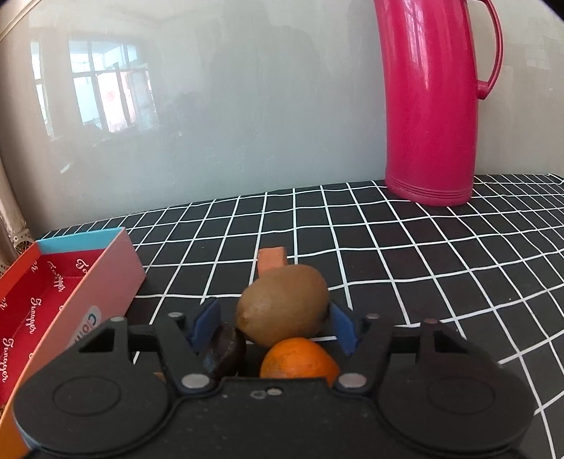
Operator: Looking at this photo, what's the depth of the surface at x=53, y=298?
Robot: about 217 mm
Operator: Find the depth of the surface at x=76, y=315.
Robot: about 137 mm
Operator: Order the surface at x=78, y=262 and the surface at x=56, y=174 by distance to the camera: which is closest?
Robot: the surface at x=78, y=262
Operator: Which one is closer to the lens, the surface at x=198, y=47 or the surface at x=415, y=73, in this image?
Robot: the surface at x=415, y=73
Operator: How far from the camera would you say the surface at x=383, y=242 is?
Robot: about 246 mm
